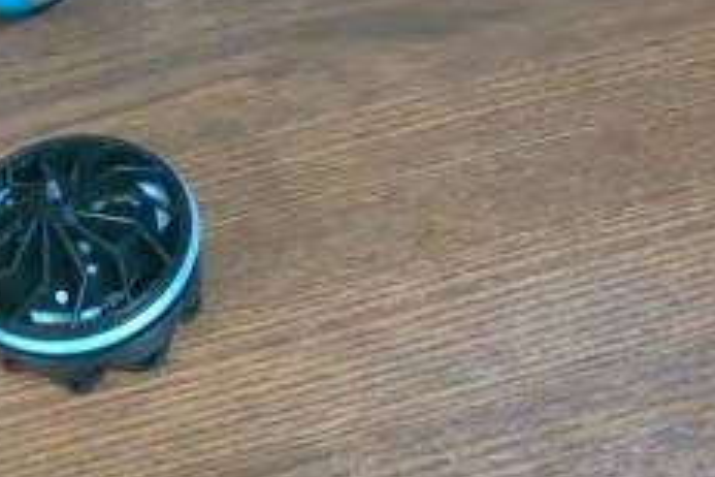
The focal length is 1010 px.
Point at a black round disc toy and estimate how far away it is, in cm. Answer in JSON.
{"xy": [66, 255], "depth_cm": 19.8}
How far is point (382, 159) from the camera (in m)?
0.238
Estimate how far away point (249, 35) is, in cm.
26.2
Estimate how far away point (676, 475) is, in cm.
19.4
